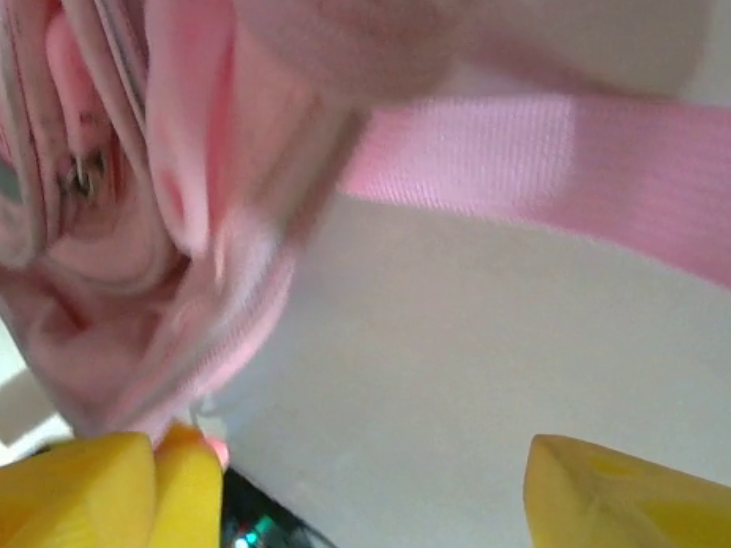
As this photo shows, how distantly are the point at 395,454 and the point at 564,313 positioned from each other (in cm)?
11.9

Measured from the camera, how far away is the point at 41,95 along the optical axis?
11.7 cm

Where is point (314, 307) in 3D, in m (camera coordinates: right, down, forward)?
(-0.018, 0.011, 0.216)

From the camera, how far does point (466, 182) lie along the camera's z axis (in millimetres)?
121

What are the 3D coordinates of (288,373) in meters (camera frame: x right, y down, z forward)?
(-0.033, 0.042, 0.264)

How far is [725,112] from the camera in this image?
0.092m

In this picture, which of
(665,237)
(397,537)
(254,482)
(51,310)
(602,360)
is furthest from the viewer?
(254,482)

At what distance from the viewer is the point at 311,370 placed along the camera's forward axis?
0.246m

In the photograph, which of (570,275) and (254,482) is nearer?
(570,275)

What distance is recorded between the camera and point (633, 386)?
0.136 meters

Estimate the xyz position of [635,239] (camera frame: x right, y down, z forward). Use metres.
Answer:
(0.048, -0.006, 0.112)

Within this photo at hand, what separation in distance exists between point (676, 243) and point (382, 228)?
75 mm

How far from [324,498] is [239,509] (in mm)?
141

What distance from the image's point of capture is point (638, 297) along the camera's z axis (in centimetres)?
12.2

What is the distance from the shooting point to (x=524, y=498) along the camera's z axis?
0.099 metres

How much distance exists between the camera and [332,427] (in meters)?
0.264

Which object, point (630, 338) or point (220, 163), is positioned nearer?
point (220, 163)

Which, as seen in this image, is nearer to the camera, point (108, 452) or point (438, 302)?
point (108, 452)

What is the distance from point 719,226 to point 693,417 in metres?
0.048

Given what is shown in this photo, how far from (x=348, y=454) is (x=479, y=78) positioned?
19.6cm

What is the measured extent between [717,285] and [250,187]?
0.256 feet

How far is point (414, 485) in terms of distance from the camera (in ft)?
0.784

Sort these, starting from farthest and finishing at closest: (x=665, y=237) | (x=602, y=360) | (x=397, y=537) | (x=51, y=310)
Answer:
(x=397, y=537) > (x=51, y=310) > (x=602, y=360) > (x=665, y=237)
